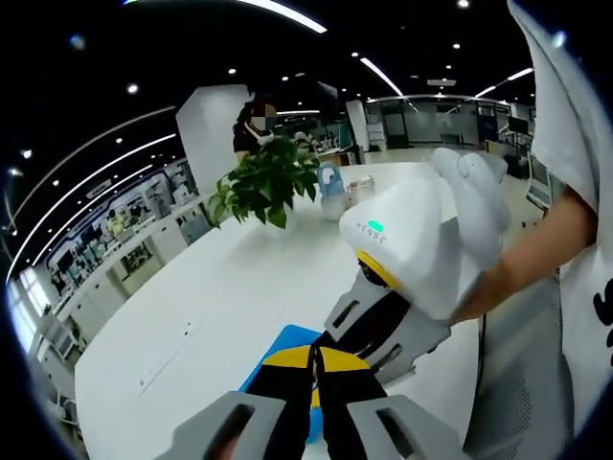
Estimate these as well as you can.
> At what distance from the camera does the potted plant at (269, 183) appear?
0.521 m.
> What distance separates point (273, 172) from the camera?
0.534 m.
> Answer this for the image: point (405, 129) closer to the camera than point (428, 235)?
No.
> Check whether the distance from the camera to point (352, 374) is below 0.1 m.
Yes.
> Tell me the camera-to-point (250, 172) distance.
0.551 m.
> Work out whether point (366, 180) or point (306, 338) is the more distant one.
Point (366, 180).
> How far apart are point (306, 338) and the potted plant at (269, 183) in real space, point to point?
0.403 m.
